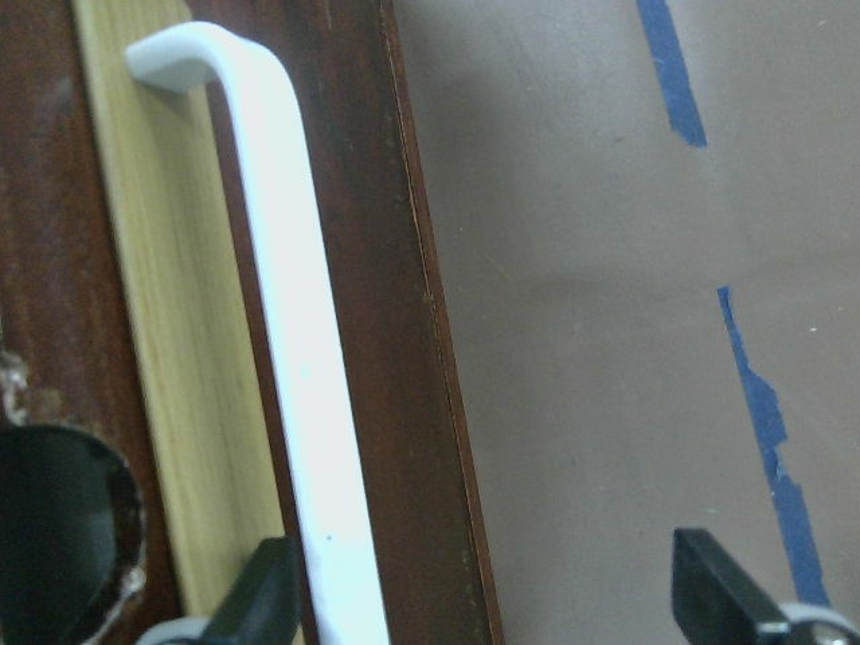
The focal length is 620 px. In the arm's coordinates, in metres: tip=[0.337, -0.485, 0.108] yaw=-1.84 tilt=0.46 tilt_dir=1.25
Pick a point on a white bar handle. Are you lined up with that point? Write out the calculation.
White bar handle: pixel (190, 54)
Where the gripper would land: (579, 445)
Gap right in the picture ~ -0.036 m
Gap up in the picture ~ 0.113 m
Picture right, in the arm's axes = (cos(yaw), sin(yaw)) = (cos(-1.84), sin(-1.84)) = (-0.266, -0.964)
Picture up, in the arm's axes = (-sin(yaw), cos(yaw)) = (0.964, -0.266)
Move = gap right * picture right + gap up * picture up = -0.036 * (-0.266, -0.964) + 0.113 * (0.964, -0.266) = (0.119, 0.005) m
Goal = tip + move = (0.337, -0.485) + (0.119, 0.005) = (0.456, -0.480) m
Distance to move = sqrt(0.119**2 + 0.005**2) = 0.119 m
Lined up (within 0.02 m)? 0.119 >= 0.02, so no
